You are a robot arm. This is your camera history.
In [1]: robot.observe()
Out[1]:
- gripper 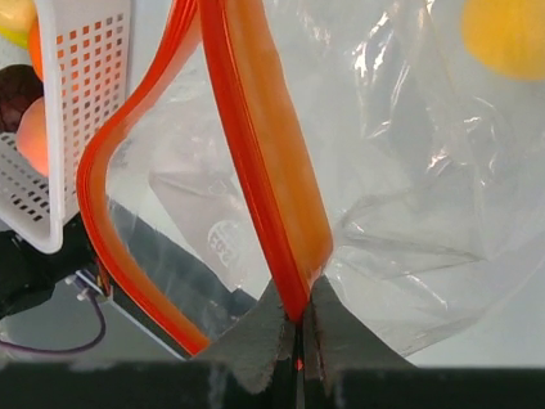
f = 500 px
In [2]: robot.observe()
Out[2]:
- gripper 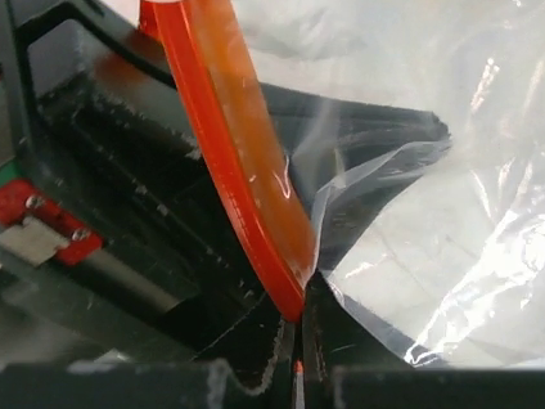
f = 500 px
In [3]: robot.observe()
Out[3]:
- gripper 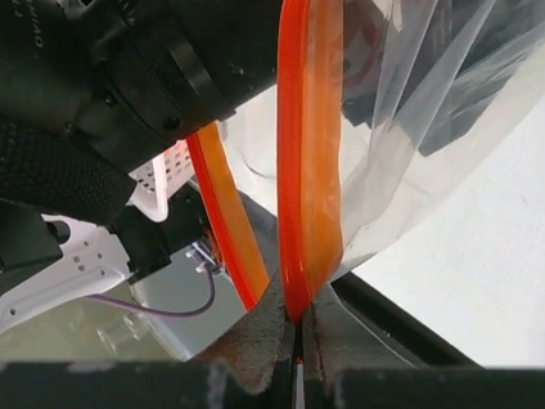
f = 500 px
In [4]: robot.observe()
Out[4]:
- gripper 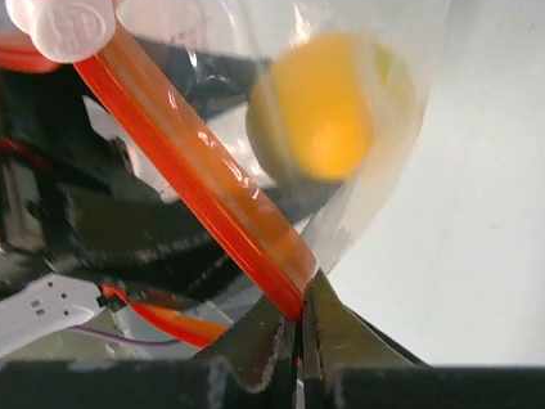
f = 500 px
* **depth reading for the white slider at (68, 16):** 0.11 m
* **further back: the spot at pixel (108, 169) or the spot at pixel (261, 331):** the spot at pixel (108, 169)
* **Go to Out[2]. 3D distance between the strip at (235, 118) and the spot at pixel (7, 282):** 0.05 m
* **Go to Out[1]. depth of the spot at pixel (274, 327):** 0.09 m
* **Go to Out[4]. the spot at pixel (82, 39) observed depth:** 0.11 m
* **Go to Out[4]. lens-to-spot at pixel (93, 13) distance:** 0.11 m
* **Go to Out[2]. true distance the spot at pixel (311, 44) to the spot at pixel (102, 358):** 0.28 m
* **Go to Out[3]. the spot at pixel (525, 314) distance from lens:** 0.34 m
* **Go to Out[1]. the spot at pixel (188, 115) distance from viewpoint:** 0.43 m
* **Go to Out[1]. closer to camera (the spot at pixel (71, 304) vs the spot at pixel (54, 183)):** the spot at pixel (54, 183)
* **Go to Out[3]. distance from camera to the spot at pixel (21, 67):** 0.14 m
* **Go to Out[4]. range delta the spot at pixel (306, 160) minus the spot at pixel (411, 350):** -0.22 m
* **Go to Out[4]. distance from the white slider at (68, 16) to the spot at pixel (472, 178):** 0.27 m
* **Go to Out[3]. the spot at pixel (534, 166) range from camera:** 0.29 m
